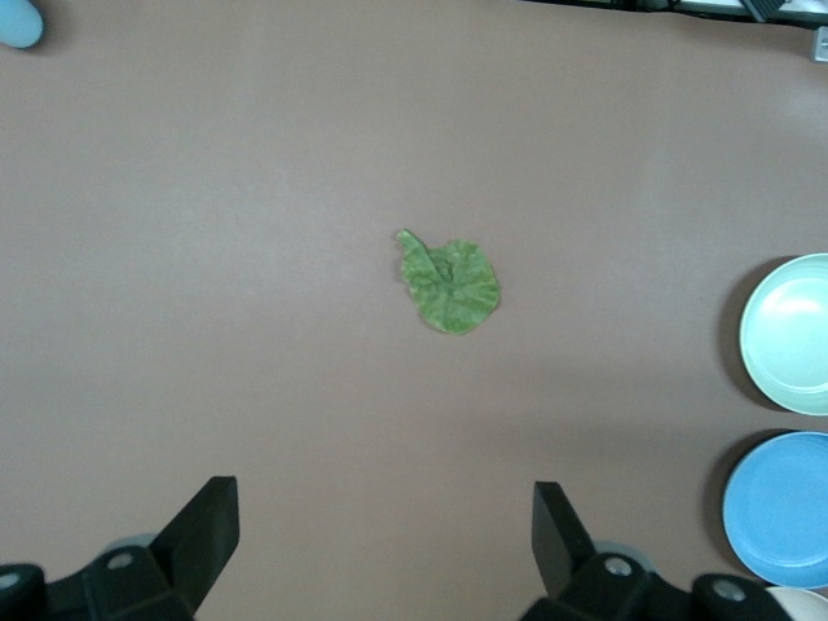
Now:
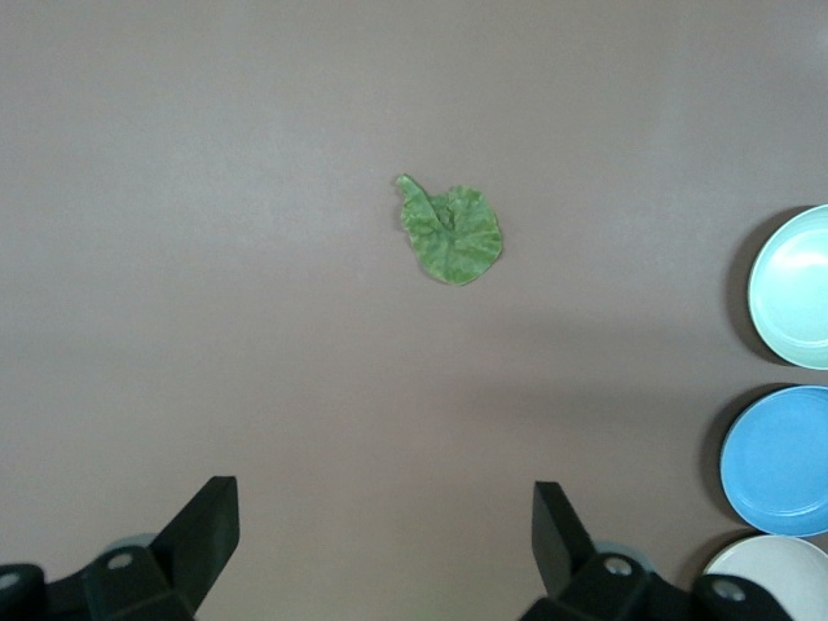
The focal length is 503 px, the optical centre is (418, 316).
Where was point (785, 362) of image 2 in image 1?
[781, 408]
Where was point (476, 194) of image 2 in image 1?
[473, 247]
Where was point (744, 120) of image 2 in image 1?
[725, 177]
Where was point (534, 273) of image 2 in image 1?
[531, 322]
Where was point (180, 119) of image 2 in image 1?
[193, 179]
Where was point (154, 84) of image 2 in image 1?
[170, 148]
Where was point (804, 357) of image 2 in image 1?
[799, 403]
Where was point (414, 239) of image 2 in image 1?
[414, 291]
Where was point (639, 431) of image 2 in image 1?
[640, 478]
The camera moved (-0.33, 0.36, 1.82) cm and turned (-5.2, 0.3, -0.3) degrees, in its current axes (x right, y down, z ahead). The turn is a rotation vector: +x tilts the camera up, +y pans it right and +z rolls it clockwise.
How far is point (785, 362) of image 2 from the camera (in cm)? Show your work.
Same point in image 1: (781, 408)
Lens distortion: small
Corrected for the turn = (781, 408) rotated by (5.2, -0.3, 0.3) degrees = (772, 363)
Parallax in x = 772 − 785 = -13 px
Pixels from centre = 772 − 418 = 354 px
Depth = (focal length × move right − pixels from centre × move ahead) / parallax = (503 × (-0.33) − 354 × 1.82) / (-13) = (-165.99 − 644.28) / (-13) = -810.27 / (-13) = 62.3 cm
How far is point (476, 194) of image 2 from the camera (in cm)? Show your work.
Same point in image 1: (473, 247)
Lens distortion: small
Corrected for the turn = (473, 247) rotated by (5.2, -0.3, 0.3) degrees = (472, 200)
Parallax in y = 200 − 194 = 6 px, too small to triangulate
Estimated depth ≈ 59.5 cm
